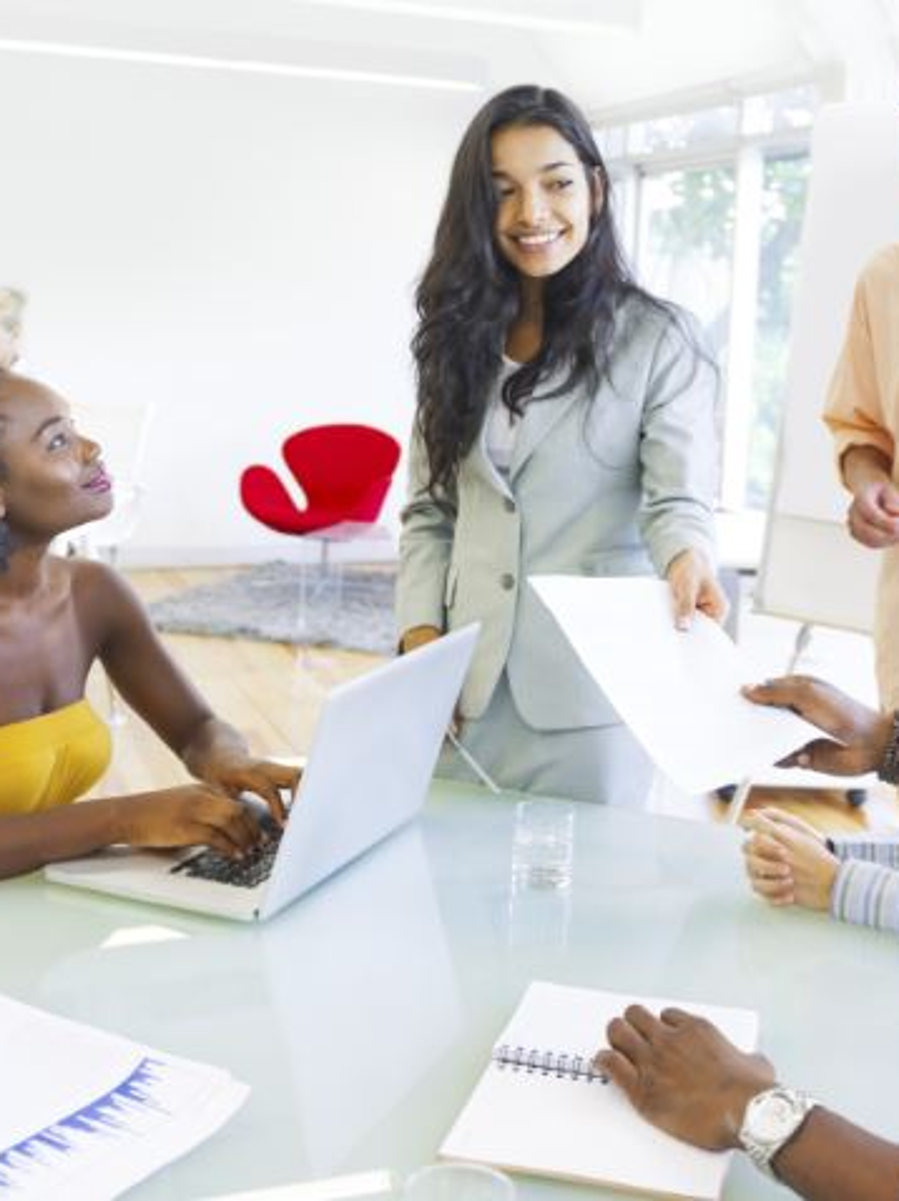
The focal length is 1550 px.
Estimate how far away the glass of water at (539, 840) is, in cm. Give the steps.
Endpoints: (543, 800), (543, 892)
Actual size ~ 10.4 cm
Size in pixels = 892 - 800 = 92 px
Depth = focal length * actual size / size in pixels = 1550 * 10.4 / 92 = 175.2 cm
